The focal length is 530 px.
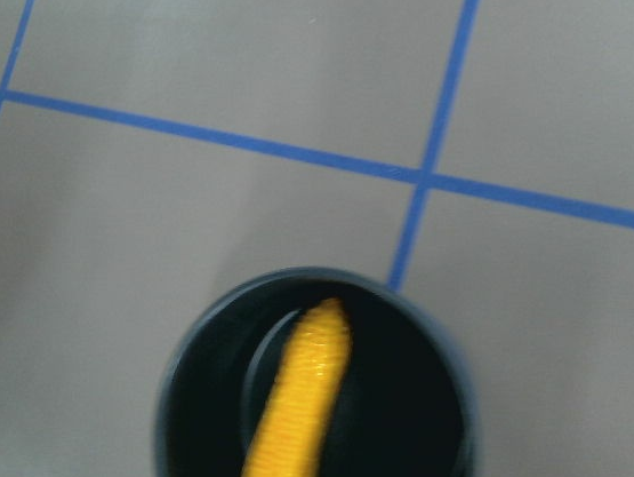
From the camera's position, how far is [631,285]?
293mm

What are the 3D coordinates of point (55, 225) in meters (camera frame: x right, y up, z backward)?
(-0.216, 0.010, -0.439)

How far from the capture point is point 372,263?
34.4cm

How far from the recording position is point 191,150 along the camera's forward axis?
15.86 inches

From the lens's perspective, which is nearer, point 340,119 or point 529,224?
point 529,224

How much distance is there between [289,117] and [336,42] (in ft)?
0.203

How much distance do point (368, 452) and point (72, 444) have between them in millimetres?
234

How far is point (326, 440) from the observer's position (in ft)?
1.105

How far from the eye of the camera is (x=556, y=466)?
0.295 metres

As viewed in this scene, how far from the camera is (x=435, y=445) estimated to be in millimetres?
313

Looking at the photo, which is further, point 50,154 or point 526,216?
point 50,154

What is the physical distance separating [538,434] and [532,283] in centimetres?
8.6

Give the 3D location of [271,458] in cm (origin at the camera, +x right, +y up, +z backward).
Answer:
(-2.7, -13.0, -31.4)

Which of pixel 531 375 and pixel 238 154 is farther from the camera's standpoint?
pixel 238 154

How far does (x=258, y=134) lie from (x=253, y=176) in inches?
1.24

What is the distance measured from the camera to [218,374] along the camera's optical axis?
33.2cm

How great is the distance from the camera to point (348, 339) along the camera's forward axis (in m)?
0.339

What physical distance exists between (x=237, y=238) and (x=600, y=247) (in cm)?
23.5

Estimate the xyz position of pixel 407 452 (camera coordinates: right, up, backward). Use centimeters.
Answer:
(5.5, -12.9, -31.9)

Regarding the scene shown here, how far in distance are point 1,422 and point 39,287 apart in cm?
11.3

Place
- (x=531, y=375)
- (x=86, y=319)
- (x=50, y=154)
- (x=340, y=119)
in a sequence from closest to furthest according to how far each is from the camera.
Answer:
(x=531, y=375) < (x=340, y=119) < (x=86, y=319) < (x=50, y=154)

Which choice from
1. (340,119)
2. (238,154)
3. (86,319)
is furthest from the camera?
(86,319)

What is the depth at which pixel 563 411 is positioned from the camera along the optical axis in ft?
0.974
